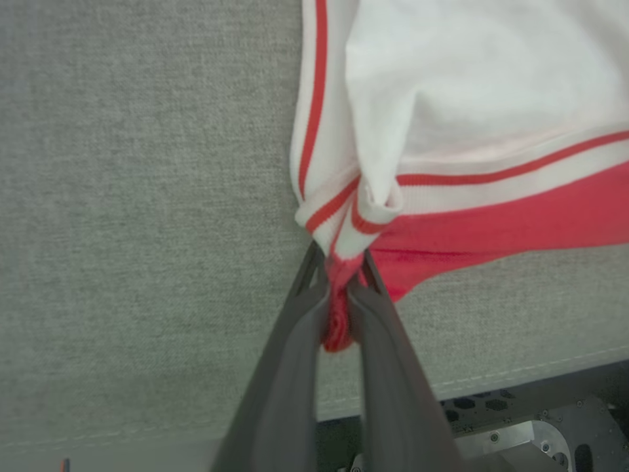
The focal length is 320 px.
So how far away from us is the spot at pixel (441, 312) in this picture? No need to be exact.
0.12 m
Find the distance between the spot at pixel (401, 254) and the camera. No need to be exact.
0.11 m
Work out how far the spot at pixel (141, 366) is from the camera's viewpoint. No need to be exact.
0.11 m
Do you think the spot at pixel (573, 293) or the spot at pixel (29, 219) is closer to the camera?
The spot at pixel (29, 219)
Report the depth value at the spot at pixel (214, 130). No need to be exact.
0.10 m
